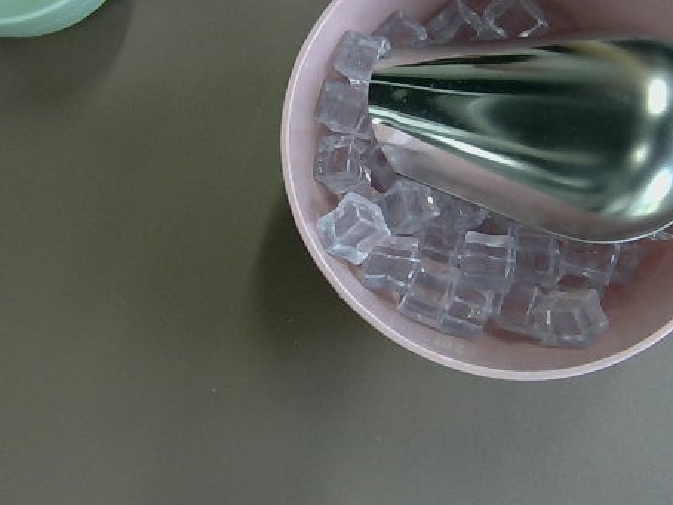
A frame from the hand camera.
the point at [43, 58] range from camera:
39 centimeters
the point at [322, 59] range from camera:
31 centimeters
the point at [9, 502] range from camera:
36 centimeters
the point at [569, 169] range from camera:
27 centimeters
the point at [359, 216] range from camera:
31 centimeters
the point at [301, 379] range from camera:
37 centimeters
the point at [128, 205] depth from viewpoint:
38 centimeters
